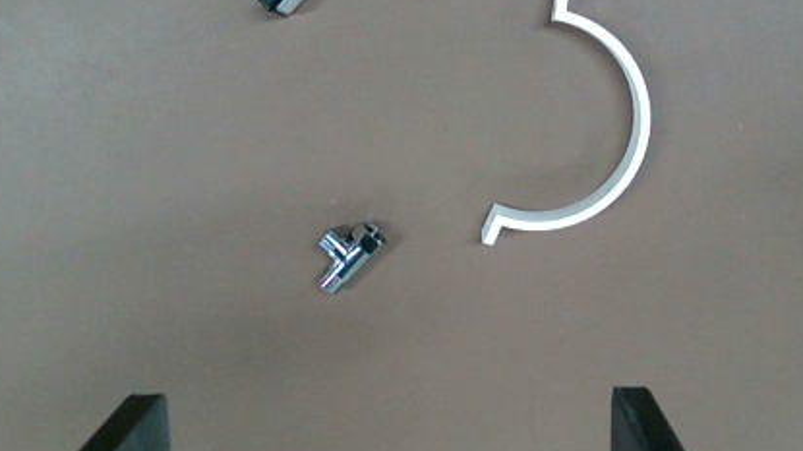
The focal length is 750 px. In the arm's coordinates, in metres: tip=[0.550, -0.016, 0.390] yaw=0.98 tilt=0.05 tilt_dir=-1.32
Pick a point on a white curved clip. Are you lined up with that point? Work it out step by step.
White curved clip: at (527, 221)
Spot straight below the gripper: (447, 140)
Offset right in the image ≈ 0.057 m
Offset up in the image ≈ -0.058 m
Image right, in the arm's axes = (cos(yaw), sin(yaw)) = (cos(0.98), sin(0.98)) = (0.557, 0.830)
Image up, in the arm's axes = (-sin(yaw), cos(yaw)) = (-0.830, 0.557)
Move = offset right * image right + offset up * image up = 0.057 * (0.557, 0.830) + (-0.058) * (-0.830, 0.557) = (0.080, 0.015) m
Goal = tip + move = (0.550, -0.016) + (0.080, 0.015) = (0.630, -0.001) m
Length of the move = sqrt(0.080^2 + 0.015^2) = 0.081 m
Lined up (within 0.02 m)? 0.081 >= 0.02, so no
